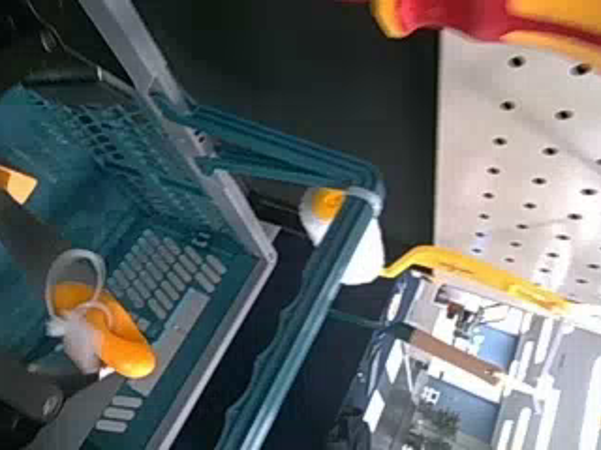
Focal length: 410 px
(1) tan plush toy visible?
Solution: no
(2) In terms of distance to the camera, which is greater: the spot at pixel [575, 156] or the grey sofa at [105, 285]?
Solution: not in view
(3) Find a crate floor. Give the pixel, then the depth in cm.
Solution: [160, 276], 36.0 cm
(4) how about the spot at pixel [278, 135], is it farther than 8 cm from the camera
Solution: yes
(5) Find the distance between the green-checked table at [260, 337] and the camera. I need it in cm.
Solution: green-checked table not visible
